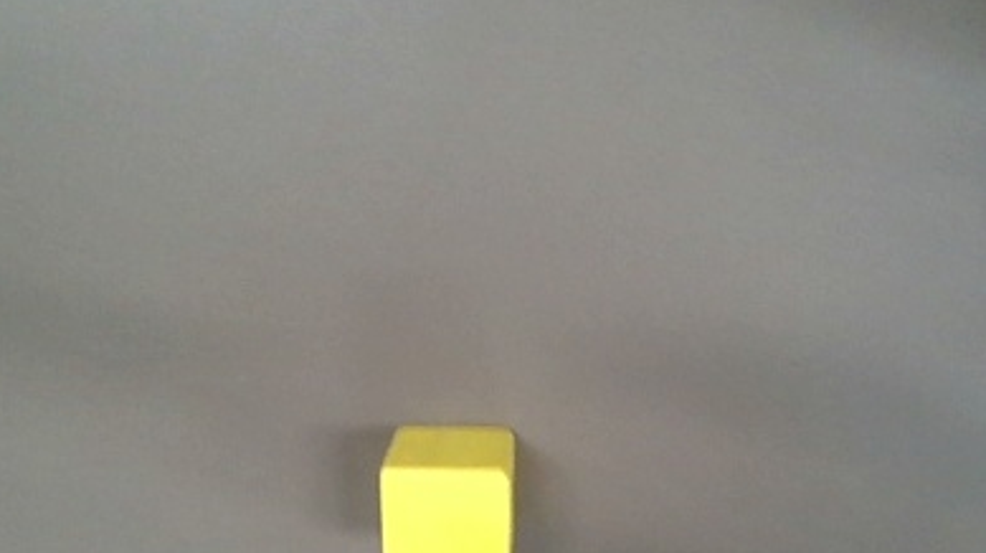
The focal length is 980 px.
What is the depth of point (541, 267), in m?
0.39
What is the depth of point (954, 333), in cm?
38.5
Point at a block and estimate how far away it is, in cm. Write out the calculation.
Position in the image: (449, 506)
Opposite edges: (380, 505), (514, 509)
Size in pixels = sqrt((514 - 380)^2 + (509 - 505)^2) = 134 px
Physical size ≈ 5.1 cm
Depth = focal length * physical size / size in pixels = 980 * 5.1 / 134 = 37.3 cm
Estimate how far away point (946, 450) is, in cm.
40.1
